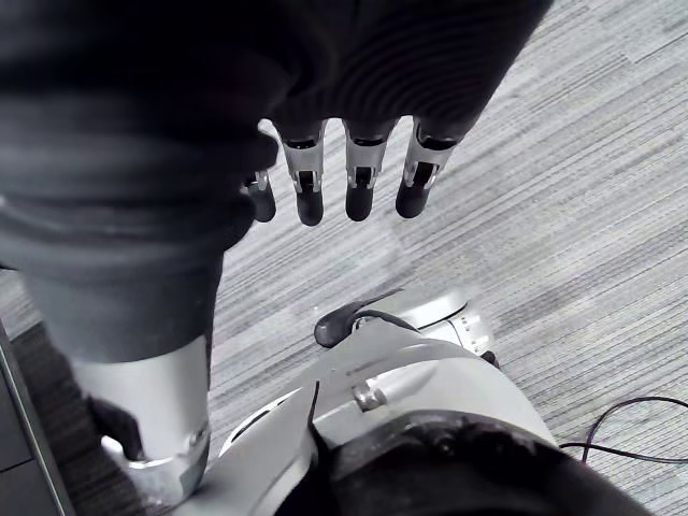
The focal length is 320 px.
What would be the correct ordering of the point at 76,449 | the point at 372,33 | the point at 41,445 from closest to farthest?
1. the point at 372,33
2. the point at 41,445
3. the point at 76,449

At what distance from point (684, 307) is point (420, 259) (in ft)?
1.26

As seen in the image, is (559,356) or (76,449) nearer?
(559,356)

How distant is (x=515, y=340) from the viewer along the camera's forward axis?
52.1 cm

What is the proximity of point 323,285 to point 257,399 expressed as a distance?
0.830 ft

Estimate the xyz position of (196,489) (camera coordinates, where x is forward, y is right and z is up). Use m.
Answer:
(0.080, -0.034, -0.055)

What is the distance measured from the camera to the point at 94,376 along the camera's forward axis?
67mm

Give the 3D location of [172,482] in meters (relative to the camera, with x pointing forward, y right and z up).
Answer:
(0.088, -0.044, -0.058)

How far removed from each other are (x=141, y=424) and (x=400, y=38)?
0.10 metres

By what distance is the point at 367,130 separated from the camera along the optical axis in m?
0.13

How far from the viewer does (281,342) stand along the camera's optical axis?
0.62m

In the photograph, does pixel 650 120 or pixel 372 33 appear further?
pixel 650 120

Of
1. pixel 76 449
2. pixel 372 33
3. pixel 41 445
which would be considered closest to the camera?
pixel 372 33

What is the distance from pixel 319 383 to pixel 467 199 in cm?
52.2

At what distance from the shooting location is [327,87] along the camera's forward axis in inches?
2.87

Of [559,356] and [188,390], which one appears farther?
[559,356]

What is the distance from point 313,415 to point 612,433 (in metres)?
0.62

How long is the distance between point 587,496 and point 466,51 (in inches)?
3.29

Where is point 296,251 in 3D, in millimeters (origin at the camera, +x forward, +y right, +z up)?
(623, -73, 37)

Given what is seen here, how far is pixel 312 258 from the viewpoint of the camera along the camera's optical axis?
61.4 centimetres

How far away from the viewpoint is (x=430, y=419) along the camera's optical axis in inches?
2.68

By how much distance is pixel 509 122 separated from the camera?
1.770ft

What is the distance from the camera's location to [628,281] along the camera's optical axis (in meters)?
0.48
